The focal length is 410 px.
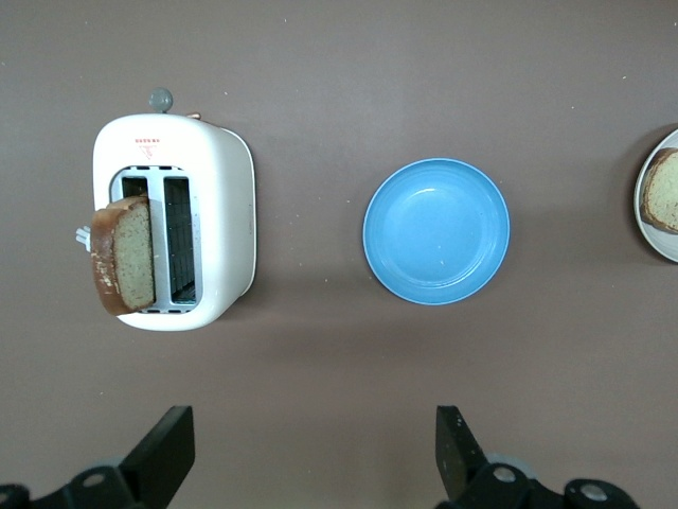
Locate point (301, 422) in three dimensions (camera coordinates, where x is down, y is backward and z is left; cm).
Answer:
(24.9, -62.4, 6.3)

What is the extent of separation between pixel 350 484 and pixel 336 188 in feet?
1.505

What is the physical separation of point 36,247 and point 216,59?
365mm

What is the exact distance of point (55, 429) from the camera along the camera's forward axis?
625 millimetres

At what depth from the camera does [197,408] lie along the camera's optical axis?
0.620m

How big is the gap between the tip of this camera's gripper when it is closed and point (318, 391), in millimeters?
472

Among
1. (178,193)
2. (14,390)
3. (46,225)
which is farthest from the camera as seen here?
(14,390)

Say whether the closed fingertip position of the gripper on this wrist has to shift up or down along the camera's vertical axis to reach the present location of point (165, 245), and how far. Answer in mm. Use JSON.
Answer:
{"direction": "up", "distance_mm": 76}

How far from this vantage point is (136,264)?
1.272ft

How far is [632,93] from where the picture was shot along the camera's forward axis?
544mm

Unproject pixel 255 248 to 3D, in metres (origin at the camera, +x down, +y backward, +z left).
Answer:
(-0.014, -0.562, 0.119)

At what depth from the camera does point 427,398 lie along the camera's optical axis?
61.8cm

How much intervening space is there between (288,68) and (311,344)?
15.01 inches

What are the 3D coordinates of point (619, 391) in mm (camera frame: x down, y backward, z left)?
(202, -618, -420)

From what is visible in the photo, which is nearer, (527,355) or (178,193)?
(178,193)

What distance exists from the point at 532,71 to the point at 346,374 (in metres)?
0.491

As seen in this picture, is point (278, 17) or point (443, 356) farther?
point (443, 356)

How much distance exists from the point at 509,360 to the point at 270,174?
0.439 metres

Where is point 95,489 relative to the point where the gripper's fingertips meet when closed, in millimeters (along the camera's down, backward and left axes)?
(-6, 65, 50)

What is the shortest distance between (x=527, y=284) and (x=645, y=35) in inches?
14.05

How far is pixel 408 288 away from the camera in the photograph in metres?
0.574

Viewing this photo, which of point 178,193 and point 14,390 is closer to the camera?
point 178,193

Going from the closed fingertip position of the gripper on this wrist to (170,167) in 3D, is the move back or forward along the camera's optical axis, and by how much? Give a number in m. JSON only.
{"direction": "forward", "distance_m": 0.240}

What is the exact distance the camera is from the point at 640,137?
553mm

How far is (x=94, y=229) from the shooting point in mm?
345

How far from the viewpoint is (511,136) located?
553 mm

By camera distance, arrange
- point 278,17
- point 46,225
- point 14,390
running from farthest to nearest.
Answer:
point 14,390
point 46,225
point 278,17
